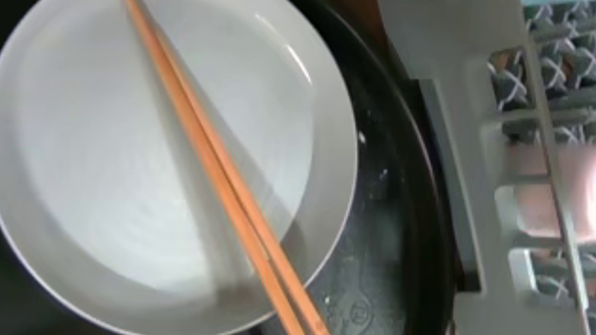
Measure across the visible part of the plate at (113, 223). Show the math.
Actual size: about 18.5 cm
Edge pixels: (27, 268), (307, 23)
Size in pixels = sqrt((307 - 27)^2 + (268 - 23)^2) = 372 px
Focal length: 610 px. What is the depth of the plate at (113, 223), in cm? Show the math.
Distance = focal length * actual size / size in pixels = 610 * 18.5 / 372 = 30.3 cm
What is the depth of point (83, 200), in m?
0.281
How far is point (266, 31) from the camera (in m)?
0.336
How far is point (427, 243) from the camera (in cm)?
40.0
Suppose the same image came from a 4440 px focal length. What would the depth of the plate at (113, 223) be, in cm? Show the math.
Distance = focal length * actual size / size in pixels = 4440 * 18.5 / 372 = 220.8 cm
